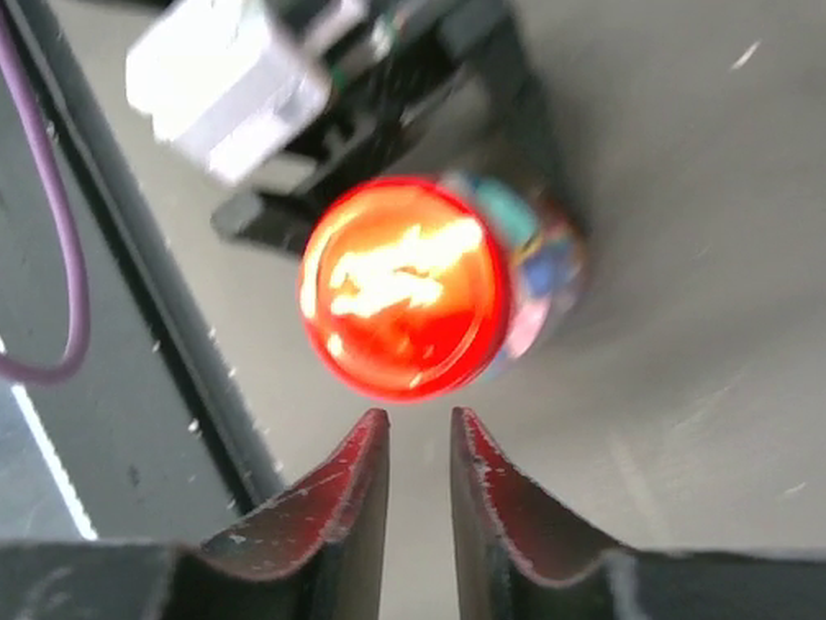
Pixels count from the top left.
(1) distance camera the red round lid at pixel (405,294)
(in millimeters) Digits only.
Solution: 179
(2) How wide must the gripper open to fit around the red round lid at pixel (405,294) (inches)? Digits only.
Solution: 2.5
